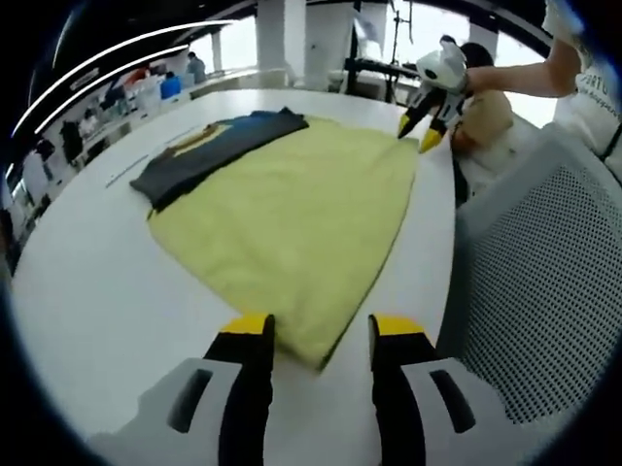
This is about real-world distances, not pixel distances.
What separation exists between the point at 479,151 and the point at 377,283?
797 mm

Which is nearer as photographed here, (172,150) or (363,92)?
(172,150)

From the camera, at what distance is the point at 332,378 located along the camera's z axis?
0.102 meters

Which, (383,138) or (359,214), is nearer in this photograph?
(359,214)

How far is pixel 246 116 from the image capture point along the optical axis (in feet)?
1.306

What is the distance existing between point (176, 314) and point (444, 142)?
0.508m

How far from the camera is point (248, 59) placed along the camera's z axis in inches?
132.44

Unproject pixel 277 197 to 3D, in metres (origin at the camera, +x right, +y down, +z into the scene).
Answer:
(-0.045, -0.034, 0.214)

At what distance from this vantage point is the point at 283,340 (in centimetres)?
11.6

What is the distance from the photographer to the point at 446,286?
143 mm

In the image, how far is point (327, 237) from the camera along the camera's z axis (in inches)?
6.94

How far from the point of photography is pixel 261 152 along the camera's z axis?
273 mm

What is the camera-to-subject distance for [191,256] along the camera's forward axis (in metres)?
0.160

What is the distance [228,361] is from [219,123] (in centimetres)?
46.4

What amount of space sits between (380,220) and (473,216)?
12.0 centimetres

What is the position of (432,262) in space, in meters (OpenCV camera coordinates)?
(0.098, 0.029, 0.159)

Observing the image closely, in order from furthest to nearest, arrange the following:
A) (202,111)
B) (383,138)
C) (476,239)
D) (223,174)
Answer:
(202,111) > (383,138) > (223,174) > (476,239)

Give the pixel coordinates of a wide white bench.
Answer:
(87,291)
